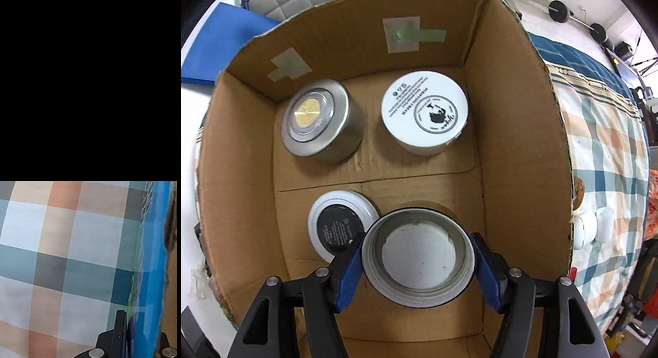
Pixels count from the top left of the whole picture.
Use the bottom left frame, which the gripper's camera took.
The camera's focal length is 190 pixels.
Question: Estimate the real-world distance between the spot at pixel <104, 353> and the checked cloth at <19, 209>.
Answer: 6 in

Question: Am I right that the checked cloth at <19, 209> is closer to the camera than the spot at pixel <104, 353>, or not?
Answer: nope

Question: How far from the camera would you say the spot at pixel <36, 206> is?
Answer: 7 in or so.

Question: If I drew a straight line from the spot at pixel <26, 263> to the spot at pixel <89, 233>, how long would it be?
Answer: Roughly 3 in.

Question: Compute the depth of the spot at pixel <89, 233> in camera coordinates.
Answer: 7 in.

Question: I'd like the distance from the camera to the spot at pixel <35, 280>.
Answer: Depth: 7 in.

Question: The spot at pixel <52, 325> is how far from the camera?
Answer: I'd say 7 in.

